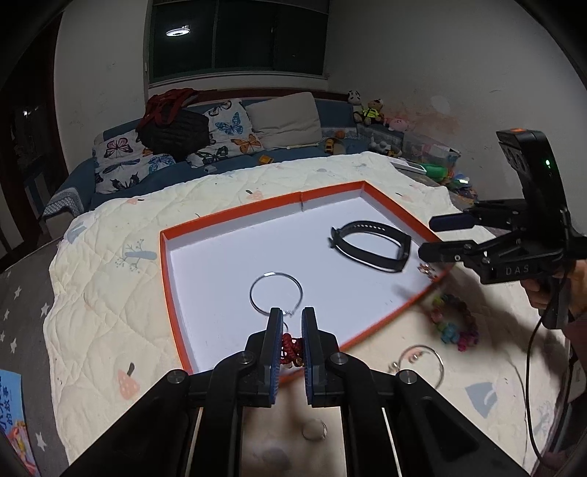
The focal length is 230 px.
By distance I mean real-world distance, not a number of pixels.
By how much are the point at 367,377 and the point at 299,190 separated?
32.4 centimetres

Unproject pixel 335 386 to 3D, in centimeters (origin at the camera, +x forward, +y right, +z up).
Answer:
(6.6, 1.4, -4.4)

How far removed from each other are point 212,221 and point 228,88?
227.3 cm

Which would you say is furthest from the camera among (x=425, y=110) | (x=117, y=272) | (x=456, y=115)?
(x=425, y=110)

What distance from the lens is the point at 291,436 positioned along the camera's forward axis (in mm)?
128

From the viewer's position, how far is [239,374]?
2.69 inches

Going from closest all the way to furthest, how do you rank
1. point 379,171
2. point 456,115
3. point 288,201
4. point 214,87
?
1. point 288,201
2. point 379,171
3. point 456,115
4. point 214,87

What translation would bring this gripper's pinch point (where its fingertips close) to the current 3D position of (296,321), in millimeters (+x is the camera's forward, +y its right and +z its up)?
(65, 3, -25)

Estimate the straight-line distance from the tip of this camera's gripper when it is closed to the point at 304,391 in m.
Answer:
0.077

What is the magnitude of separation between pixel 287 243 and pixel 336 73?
9.108ft

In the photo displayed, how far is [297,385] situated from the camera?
15.8cm

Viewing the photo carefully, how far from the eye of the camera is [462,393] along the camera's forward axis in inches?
5.17

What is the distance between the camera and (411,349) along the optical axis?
0.172 m

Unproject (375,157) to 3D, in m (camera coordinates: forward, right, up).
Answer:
(0.516, 0.210, 0.250)

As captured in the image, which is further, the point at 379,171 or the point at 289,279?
the point at 379,171

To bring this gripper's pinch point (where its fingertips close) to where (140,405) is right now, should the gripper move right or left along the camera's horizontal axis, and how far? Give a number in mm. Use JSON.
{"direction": "left", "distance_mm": 47}

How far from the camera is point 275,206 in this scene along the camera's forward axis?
289 millimetres

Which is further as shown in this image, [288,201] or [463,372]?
[288,201]

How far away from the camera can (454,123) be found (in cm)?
123.8

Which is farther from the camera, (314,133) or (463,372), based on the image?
(314,133)

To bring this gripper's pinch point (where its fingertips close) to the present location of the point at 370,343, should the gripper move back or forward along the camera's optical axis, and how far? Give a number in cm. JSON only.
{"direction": "forward", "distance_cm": 4.9}

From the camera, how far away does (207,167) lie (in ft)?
3.984

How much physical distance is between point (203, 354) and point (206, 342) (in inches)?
0.44

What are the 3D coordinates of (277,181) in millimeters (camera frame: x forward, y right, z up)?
(372, -28, 126)

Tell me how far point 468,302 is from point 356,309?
0.494ft

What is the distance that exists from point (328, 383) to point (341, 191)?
0.302 meters

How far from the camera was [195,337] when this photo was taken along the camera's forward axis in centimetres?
17.8
